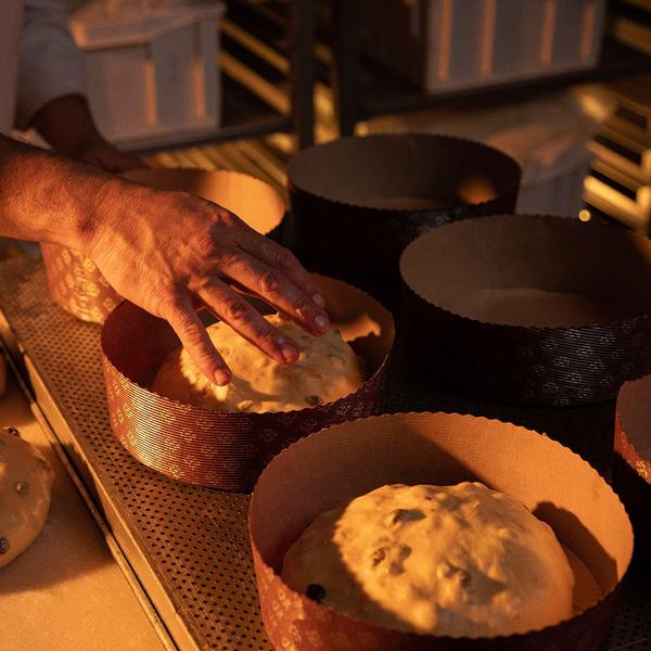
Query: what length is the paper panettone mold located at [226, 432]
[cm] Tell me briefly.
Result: Best guess, 19 cm.
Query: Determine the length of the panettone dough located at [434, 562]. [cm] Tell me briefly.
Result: Approximately 17 cm.
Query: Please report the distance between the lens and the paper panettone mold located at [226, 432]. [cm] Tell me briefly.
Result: Approximately 100 cm.
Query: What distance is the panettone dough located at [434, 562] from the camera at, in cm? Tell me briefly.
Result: Somewhere near 89 cm.
